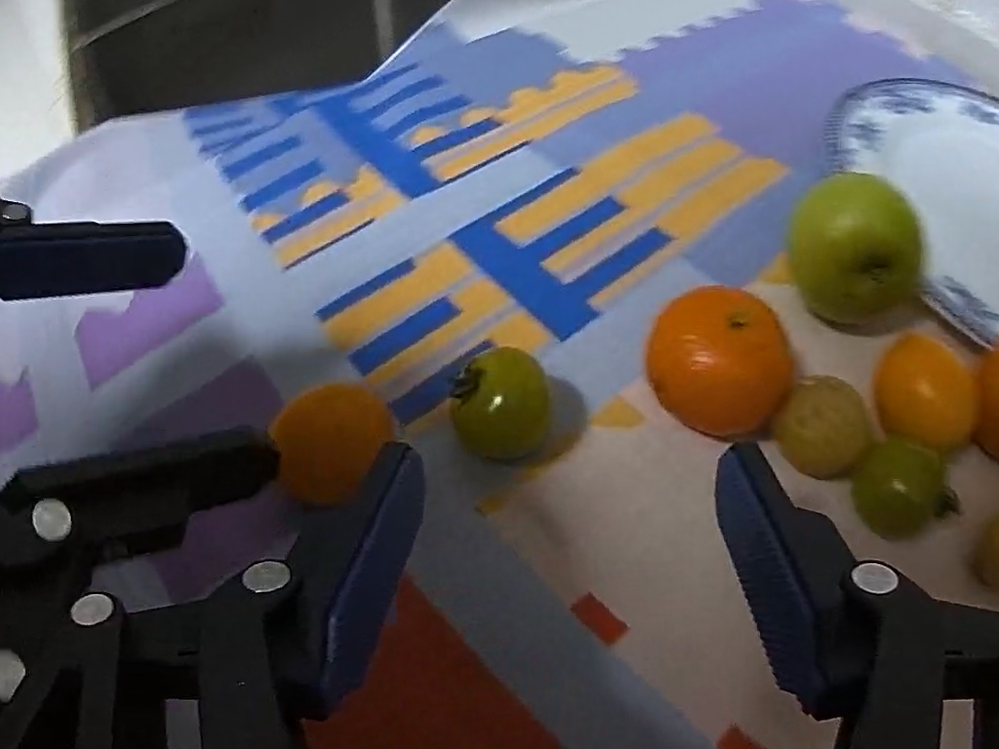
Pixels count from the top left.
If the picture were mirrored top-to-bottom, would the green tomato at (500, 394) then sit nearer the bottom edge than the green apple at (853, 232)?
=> no
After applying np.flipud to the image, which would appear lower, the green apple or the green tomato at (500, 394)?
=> the green apple
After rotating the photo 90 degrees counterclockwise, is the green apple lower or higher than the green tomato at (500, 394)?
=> higher
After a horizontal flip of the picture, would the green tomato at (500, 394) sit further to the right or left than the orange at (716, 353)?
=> right
